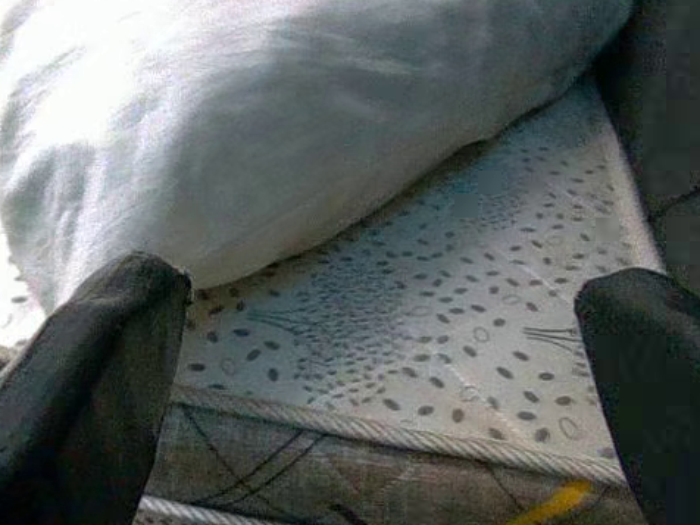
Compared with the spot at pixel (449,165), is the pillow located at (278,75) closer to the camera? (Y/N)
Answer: Y
